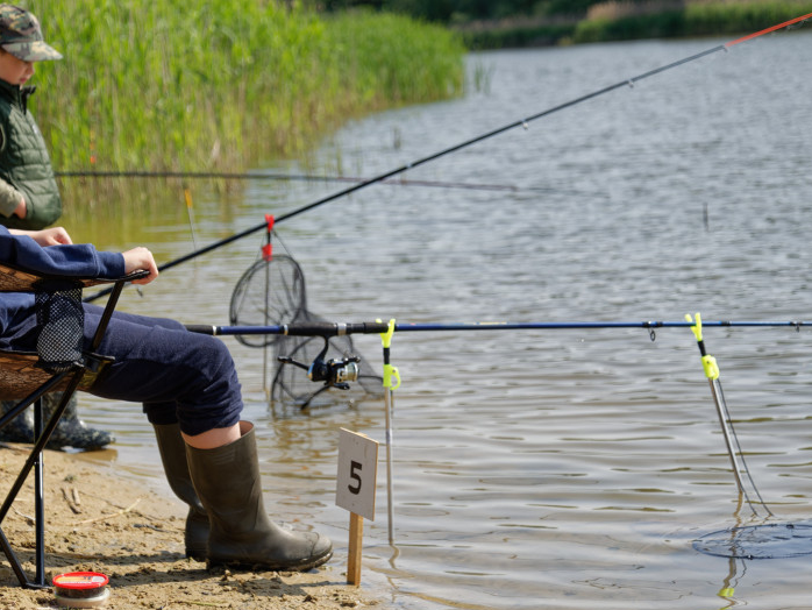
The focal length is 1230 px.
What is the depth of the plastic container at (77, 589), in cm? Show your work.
Edge pixels: (54, 591), (108, 588)
Physical size ~ 13.0 cm
Size in the image = sqrt((108 - 54)**2 + (591 - 588)**2) = 54 px
Distance from the camera = focal length * physical size / size in the image = 1230 * 13.0 / 54 = 296.1 cm
